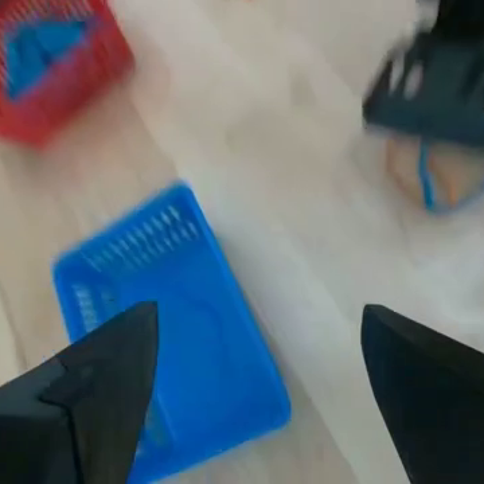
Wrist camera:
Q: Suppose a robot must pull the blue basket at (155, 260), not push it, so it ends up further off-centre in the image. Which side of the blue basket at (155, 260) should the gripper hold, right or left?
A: left
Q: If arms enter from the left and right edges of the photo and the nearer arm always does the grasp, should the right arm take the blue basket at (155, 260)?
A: no
